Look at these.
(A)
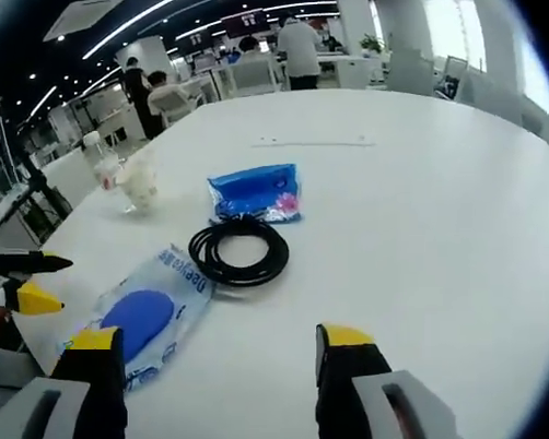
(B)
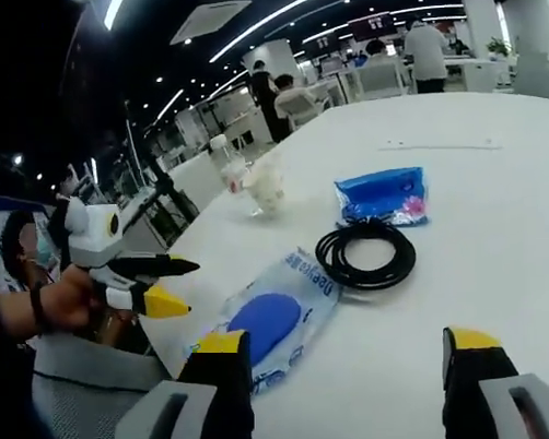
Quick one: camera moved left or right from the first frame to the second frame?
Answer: left
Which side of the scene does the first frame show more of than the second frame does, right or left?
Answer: right
